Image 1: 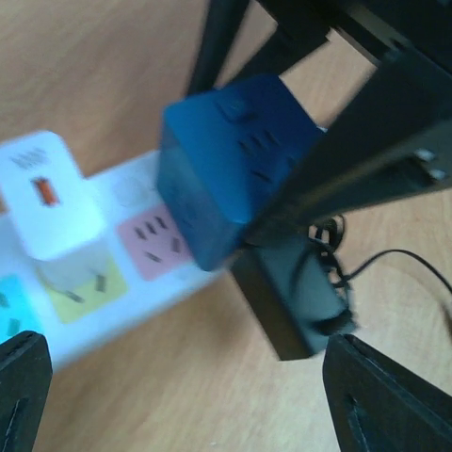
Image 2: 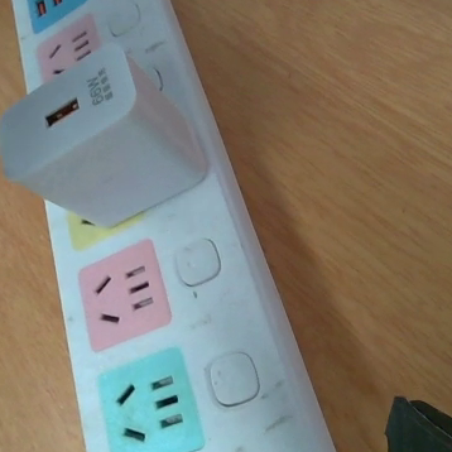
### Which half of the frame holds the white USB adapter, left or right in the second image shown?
left

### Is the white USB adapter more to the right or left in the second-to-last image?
left

